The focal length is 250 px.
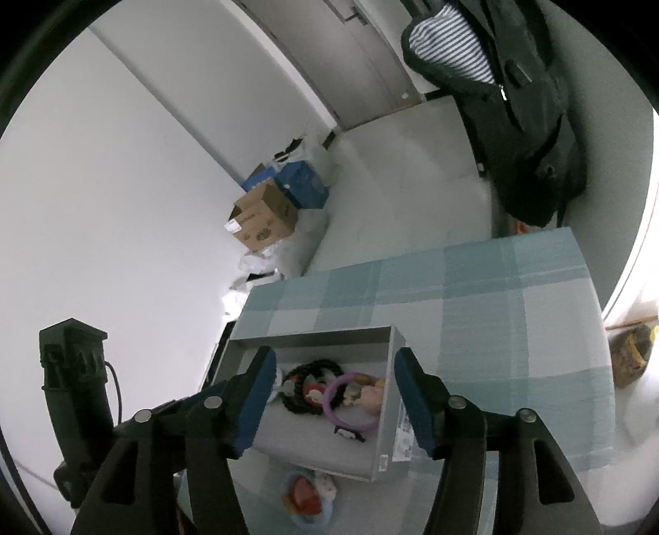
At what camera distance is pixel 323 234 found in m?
1.191

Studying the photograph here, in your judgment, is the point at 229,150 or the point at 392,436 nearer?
the point at 392,436

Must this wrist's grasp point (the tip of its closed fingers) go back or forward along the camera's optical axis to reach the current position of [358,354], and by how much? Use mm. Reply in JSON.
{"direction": "forward", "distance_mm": 72}

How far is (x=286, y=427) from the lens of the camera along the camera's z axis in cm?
21.7

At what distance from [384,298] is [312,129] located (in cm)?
213.0

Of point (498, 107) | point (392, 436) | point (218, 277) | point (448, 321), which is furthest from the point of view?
point (218, 277)

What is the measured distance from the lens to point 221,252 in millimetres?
1120

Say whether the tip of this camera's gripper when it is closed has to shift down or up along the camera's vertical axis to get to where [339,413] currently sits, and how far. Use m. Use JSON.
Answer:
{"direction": "down", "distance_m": 0.072}

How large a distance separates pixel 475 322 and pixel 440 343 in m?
0.034

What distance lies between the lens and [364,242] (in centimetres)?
101.4

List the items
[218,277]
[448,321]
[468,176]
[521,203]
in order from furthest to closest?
[218,277], [468,176], [521,203], [448,321]

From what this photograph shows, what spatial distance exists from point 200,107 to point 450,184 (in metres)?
1.372

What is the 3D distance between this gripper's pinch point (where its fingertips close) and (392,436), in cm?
5.9

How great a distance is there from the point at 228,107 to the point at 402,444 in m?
1.744

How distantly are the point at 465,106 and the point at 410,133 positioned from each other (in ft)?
4.620

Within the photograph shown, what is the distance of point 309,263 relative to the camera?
1.123 meters

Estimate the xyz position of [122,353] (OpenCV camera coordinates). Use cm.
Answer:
(-81.7, 25.8, 69.1)

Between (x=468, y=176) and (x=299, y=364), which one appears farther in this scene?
(x=468, y=176)

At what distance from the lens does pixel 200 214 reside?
103.5 cm

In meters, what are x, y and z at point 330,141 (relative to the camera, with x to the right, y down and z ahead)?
(-0.054, -1.355, 2.123)

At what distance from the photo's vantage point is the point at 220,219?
1.123m

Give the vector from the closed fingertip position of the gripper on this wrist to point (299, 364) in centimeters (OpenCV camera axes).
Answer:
(-3.8, 4.3, 11.7)

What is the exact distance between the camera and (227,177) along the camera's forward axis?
1.160 meters

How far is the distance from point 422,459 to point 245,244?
3.857 feet

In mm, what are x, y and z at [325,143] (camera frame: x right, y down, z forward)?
(-103, -1277, 2028)

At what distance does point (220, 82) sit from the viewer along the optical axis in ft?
3.641
